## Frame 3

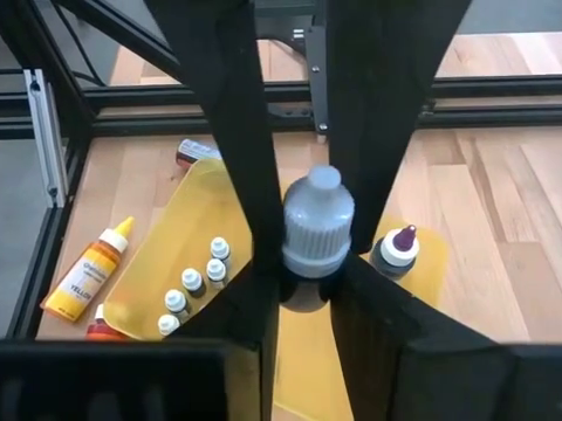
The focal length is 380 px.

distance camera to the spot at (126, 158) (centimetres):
47.0
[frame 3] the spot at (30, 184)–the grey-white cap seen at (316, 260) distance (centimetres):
170.7
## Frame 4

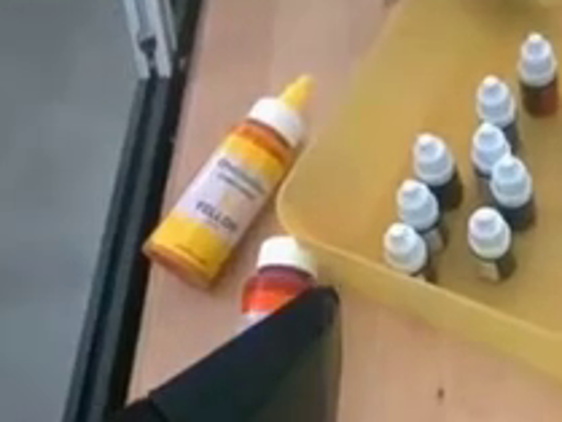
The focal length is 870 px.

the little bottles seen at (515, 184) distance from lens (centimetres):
35.8
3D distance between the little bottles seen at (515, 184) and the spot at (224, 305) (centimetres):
15.1
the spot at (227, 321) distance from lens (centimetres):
42.0
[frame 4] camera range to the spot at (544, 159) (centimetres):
40.2
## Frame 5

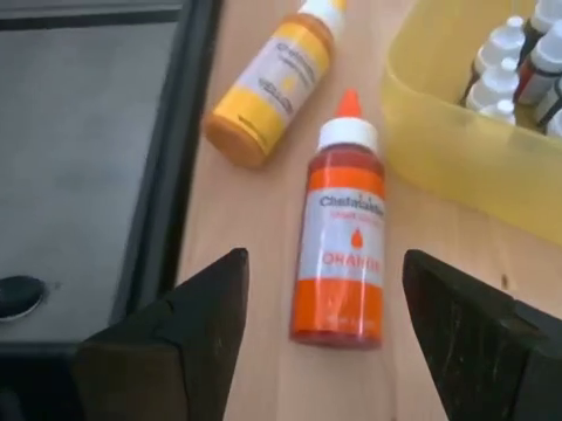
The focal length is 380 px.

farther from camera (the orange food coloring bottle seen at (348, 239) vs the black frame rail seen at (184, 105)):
black frame rail
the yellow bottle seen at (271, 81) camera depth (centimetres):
18.1
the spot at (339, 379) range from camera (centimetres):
15.2
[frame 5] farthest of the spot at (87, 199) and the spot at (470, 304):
spot at (87, 199)
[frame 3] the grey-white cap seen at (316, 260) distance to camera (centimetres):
8.6
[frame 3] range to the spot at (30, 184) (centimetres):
145.9
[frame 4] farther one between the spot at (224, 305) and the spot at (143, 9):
spot at (143, 9)
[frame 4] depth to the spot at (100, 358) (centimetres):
43.5
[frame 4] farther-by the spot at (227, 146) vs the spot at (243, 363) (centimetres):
34.6
